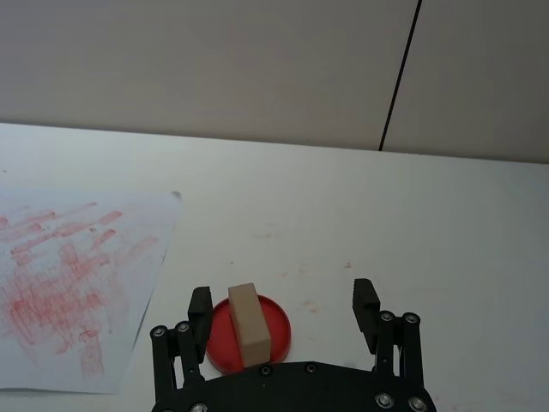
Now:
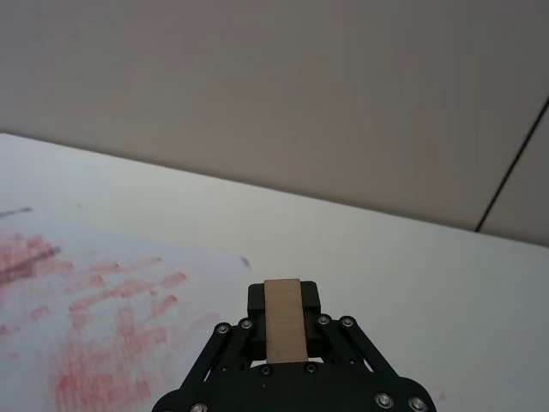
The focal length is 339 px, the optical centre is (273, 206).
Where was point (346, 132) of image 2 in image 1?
[253, 71]
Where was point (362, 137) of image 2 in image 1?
[268, 74]
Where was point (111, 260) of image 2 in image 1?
[47, 210]
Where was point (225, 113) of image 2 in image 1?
[139, 66]
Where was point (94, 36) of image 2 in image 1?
out of view
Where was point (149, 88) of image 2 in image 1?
[59, 47]
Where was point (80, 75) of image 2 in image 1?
out of view
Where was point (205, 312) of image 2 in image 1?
[143, 237]
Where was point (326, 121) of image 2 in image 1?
[234, 62]
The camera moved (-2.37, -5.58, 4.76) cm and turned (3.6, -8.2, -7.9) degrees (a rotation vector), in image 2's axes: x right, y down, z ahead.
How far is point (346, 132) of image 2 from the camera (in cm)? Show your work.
In image 1: (253, 71)
Lens distortion: small
With the camera's turn undone = (253, 71) rotated by (-3.6, 8.2, 7.9) degrees = (318, 96)
Shift in y = 96 − 132 = -36 px
Pixels from centre = 96 − 206 = -110 px
Depth = (focal length × move down − pixels from centre × move ahead) / shift = (339 × (-5.58) − (-110) × 4.76) / (-36) = (-1891.62 − (-523.6)) / (-36) = -1368.02 / (-36) = 38.0 cm
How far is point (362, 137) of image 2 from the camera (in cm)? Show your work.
In image 1: (268, 74)
Lens distortion: small
With the camera's turn undone = (268, 74) rotated by (-3.6, 8.2, 7.9) degrees = (333, 100)
Shift in y = 100 − 137 = -37 px
Pixels from centre = 100 − 206 = -106 px
Depth = (focal length × move down − pixels from centre × move ahead) / shift = (339 × (-5.58) − (-106) × 4.76) / (-37) = (-1891.62 − (-504.56)) / (-37) = -1387.06 / (-37) = 37.5 cm
